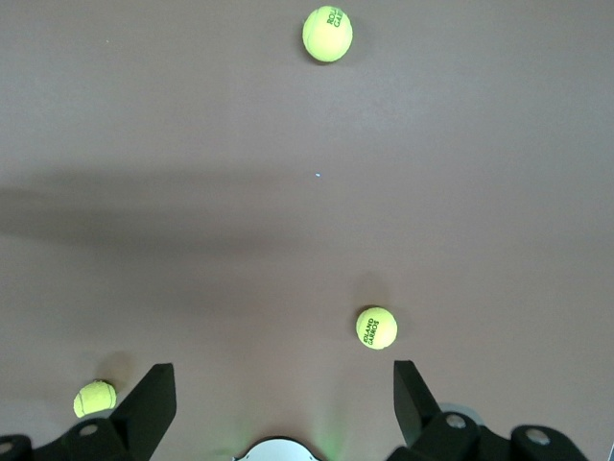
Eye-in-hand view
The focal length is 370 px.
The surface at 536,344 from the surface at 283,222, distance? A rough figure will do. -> 52 centimeters
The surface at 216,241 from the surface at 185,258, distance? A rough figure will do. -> 6 centimeters
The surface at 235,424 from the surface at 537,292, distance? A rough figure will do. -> 62 centimeters
